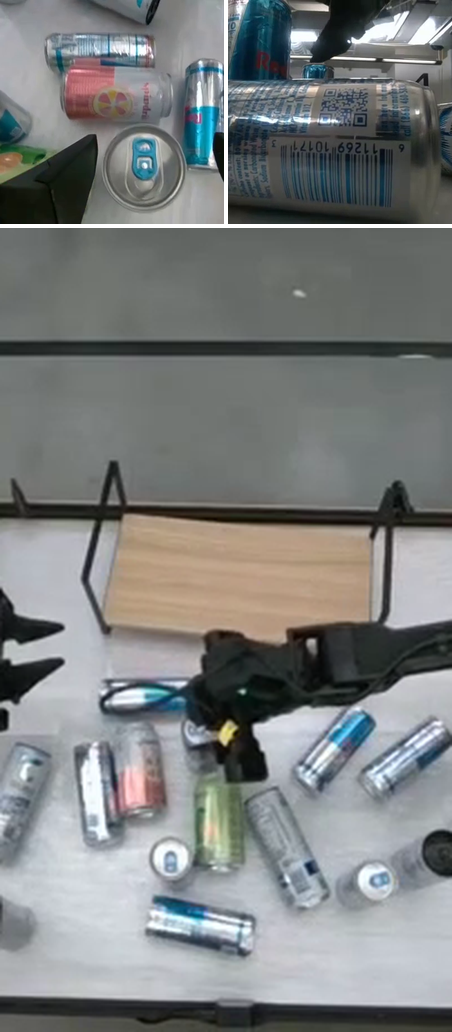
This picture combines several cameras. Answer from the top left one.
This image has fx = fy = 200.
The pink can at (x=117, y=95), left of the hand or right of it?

left

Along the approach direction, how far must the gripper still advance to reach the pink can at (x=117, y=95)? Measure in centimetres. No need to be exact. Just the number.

11

